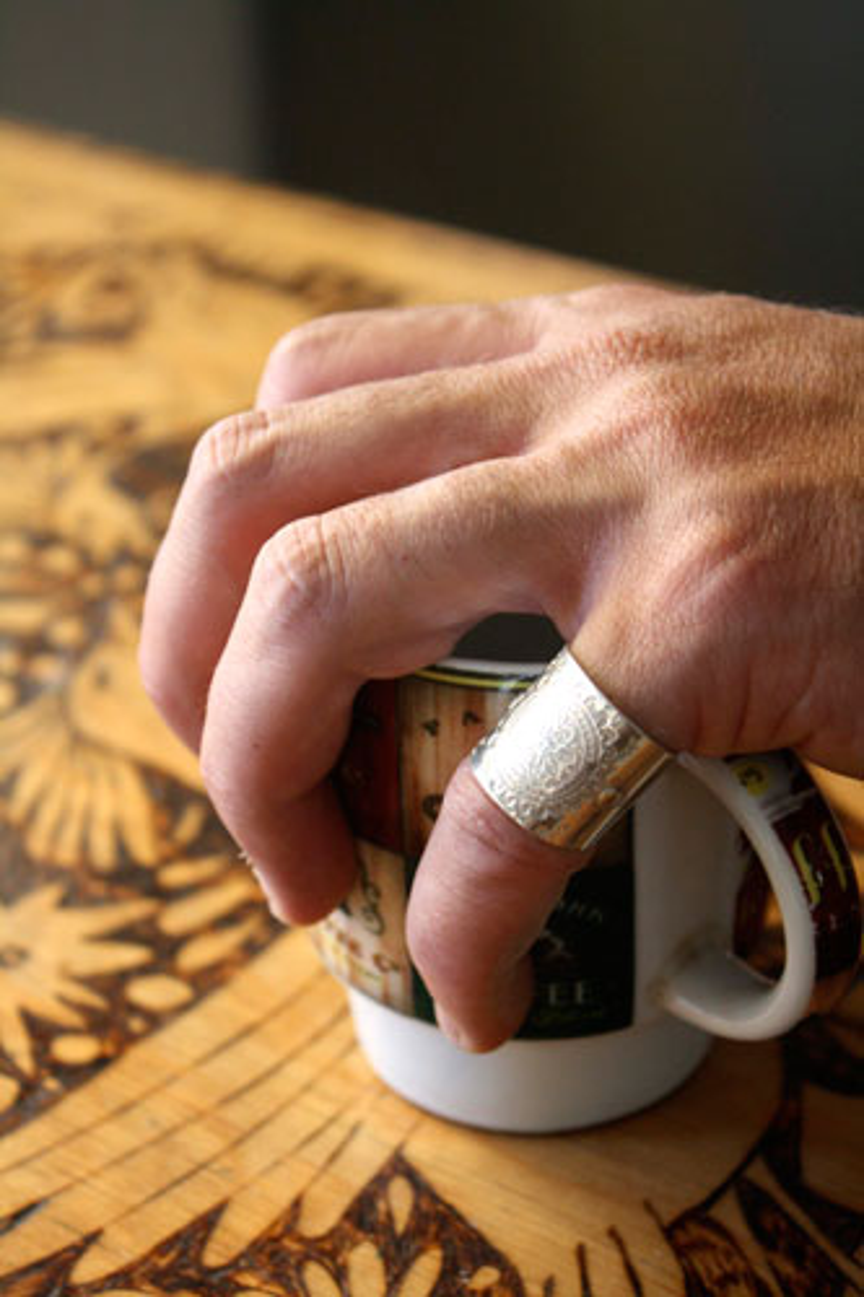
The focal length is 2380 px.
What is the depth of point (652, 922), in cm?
44.5
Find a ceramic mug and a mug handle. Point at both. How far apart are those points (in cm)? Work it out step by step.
Ceramic mug: at (605, 919), depth ≈ 44.2 cm
Mug handle: at (797, 893), depth ≈ 41.8 cm
Offset across the image ≈ 3.3 cm
Depth offset = 44.2 - 41.8 = 2.4 cm
Straight-line distance = sqrt(offset across the image^2 + depth offset^2) = sqrt(3.3^2 + 2.4^2) = 4.1 cm
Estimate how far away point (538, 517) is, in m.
0.41
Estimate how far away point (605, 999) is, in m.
0.45
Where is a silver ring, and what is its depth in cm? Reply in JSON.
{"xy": [566, 758], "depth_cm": 40.2}
